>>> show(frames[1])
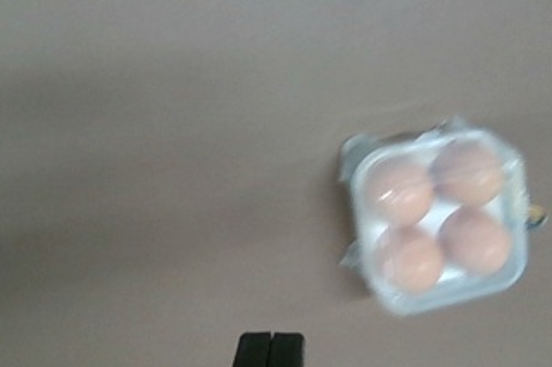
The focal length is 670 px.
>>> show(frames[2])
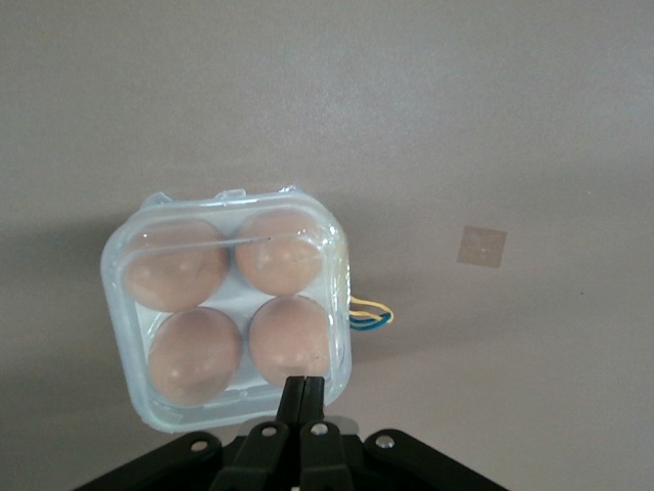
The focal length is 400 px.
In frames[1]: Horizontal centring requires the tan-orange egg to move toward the left.
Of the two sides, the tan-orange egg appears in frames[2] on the left.
